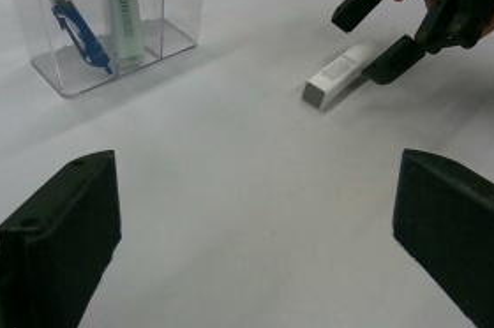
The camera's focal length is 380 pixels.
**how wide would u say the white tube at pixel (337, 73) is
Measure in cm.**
2 cm

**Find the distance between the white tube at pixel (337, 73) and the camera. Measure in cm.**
30 cm

